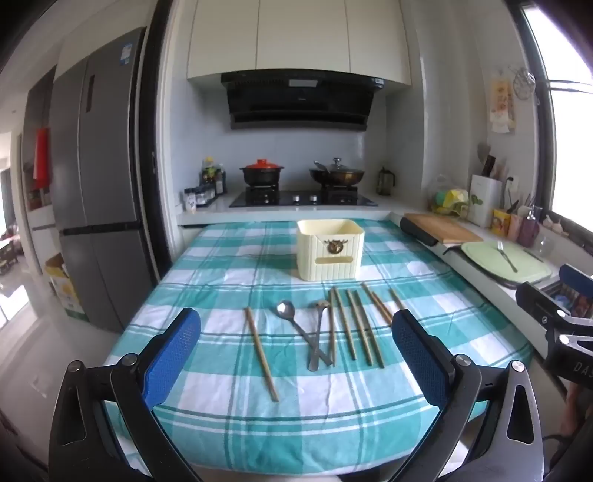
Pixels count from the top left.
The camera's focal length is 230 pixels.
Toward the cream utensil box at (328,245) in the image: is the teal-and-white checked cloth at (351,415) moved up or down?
Up
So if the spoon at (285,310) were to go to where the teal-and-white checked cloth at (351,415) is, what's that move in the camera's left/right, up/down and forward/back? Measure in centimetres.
9.5cm right, 9.9cm down, 20.8cm back
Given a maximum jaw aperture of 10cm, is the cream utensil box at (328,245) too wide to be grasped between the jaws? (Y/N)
Y
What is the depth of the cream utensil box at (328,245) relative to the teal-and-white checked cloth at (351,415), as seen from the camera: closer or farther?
Farther
